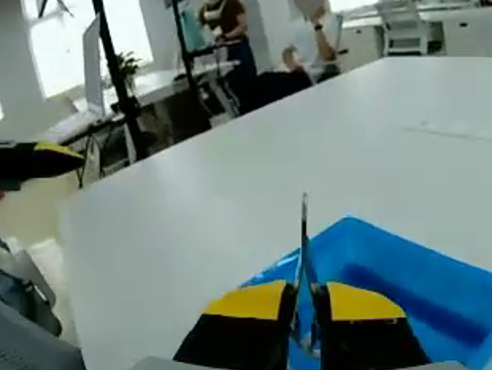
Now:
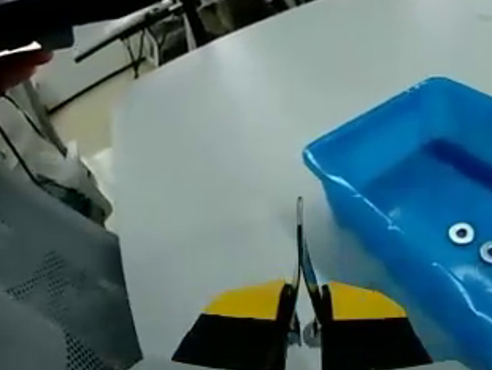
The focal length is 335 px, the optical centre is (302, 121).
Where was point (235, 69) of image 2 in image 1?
[174, 189]
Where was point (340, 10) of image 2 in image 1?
[271, 125]
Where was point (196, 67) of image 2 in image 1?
[137, 183]
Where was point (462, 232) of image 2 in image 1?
hidden
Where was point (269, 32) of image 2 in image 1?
[205, 147]
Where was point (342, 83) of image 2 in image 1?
[271, 210]
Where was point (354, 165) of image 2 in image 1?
hidden
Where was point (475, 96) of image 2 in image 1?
[380, 233]
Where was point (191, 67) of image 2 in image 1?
[133, 183]
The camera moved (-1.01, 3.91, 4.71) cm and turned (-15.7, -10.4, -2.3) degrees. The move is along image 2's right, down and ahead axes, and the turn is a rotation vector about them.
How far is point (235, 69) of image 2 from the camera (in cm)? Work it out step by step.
Match in image 1: (174, 189)
Lens distortion: too large to triangulate
Estimated depth ~ 51.8 cm
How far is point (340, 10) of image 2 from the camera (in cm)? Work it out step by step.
Match in image 1: (271, 125)
Lens distortion: too large to triangulate
Estimated depth ~ 66.8 cm
